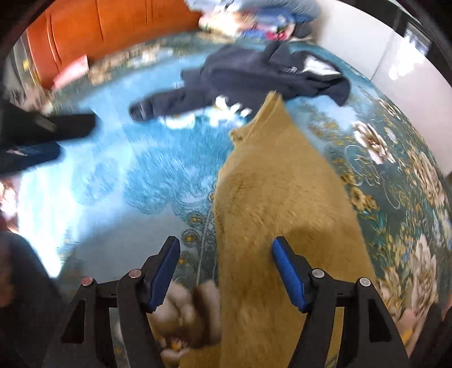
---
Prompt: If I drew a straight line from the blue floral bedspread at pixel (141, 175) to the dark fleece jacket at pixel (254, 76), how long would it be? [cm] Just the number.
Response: 30.6

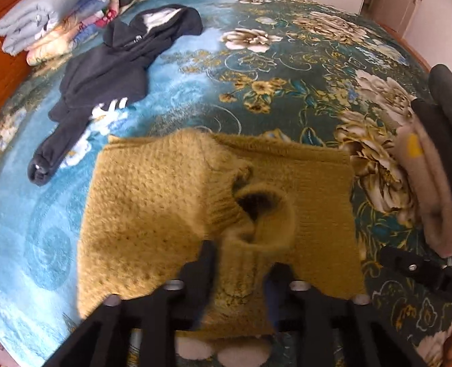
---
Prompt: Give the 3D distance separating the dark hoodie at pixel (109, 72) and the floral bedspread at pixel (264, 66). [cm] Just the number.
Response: 32.3

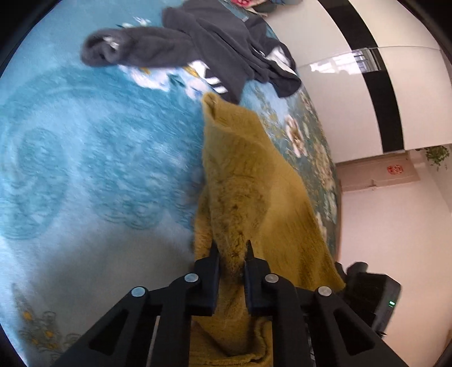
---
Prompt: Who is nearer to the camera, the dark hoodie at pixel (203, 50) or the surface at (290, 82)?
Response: dark hoodie at pixel (203, 50)

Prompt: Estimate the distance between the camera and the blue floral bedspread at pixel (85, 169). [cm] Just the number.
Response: 11.0

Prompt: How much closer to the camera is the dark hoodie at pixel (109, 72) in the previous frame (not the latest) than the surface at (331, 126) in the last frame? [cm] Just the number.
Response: 100.9

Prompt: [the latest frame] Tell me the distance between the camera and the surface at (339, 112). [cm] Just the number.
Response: 121.4

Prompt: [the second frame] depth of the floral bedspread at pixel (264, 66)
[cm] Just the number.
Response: 37.7

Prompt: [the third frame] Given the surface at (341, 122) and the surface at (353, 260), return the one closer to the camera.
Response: surface at (341, 122)

